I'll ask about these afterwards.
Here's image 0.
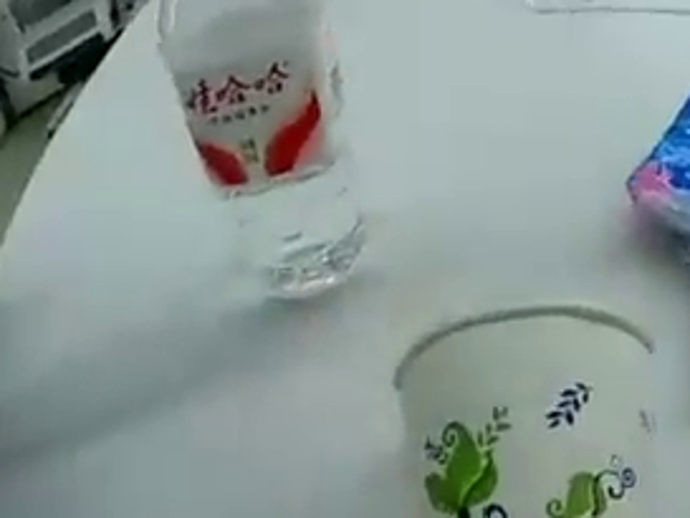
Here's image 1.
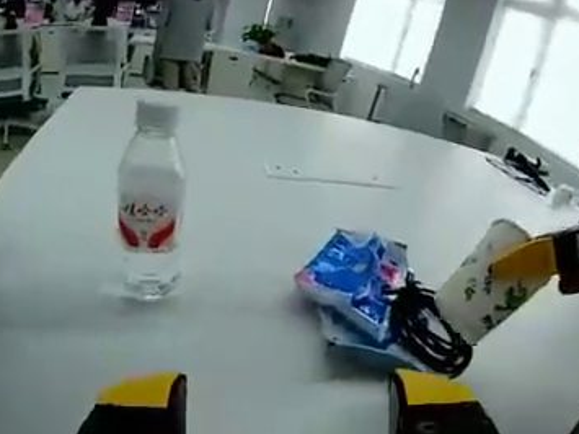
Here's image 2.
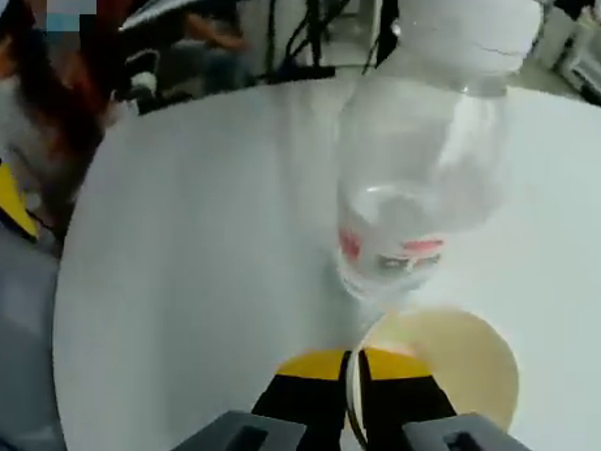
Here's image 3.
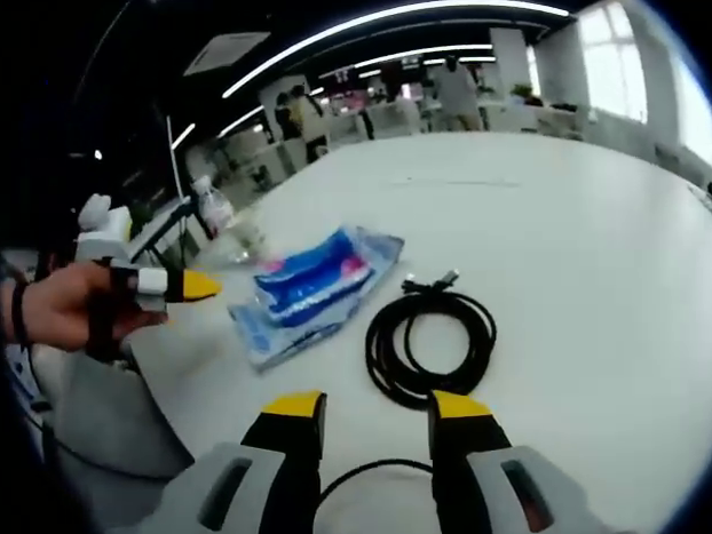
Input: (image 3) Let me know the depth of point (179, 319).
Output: 35.9 cm
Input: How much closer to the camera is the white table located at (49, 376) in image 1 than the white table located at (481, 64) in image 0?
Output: 16.0 cm
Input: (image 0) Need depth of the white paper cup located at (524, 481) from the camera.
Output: 8.6 cm
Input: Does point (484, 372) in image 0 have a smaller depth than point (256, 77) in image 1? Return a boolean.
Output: true
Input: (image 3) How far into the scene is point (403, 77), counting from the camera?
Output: 234.8 cm
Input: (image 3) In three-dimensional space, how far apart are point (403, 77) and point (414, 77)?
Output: 14.5 cm
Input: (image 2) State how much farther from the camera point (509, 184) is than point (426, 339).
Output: 11.4 cm
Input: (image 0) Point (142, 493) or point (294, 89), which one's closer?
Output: point (294, 89)
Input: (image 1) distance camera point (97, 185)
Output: 43.4 cm
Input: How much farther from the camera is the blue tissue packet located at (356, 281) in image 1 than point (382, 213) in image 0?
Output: 9.1 cm
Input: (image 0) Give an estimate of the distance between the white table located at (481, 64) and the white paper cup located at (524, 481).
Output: 32.9 cm
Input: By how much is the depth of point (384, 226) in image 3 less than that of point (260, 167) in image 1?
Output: 24.9 cm
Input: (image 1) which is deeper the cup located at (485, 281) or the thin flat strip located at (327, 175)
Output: the thin flat strip
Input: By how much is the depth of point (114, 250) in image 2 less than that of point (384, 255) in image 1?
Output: 19.1 cm
